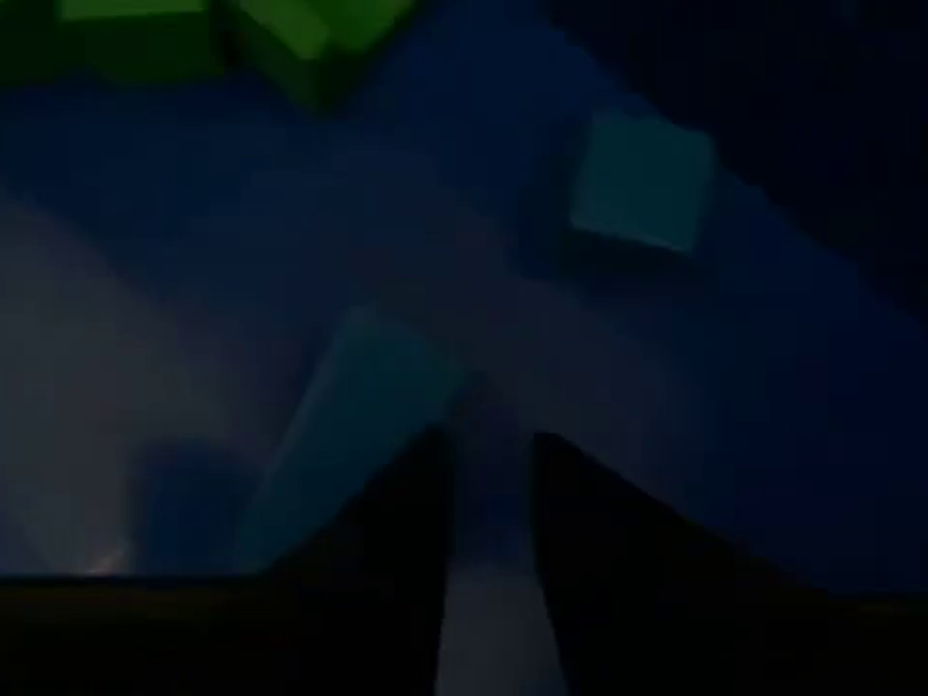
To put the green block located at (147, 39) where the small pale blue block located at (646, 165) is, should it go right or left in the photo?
right

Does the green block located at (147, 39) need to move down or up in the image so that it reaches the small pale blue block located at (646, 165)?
down

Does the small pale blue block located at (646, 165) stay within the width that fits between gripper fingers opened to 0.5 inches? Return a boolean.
false

